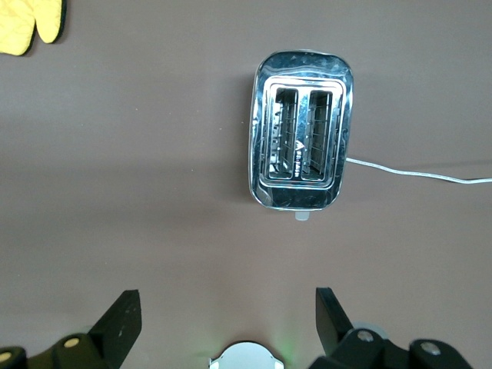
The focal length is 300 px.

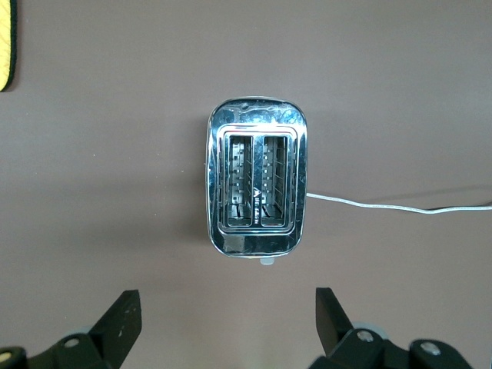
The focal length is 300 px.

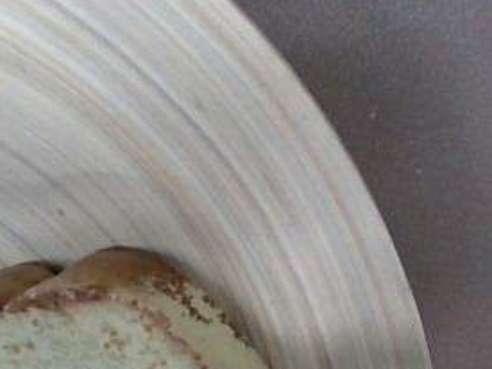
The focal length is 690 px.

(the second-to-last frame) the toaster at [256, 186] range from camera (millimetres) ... 450
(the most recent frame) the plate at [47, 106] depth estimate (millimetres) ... 146
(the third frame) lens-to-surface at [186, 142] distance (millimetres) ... 137
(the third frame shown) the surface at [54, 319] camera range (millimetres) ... 142
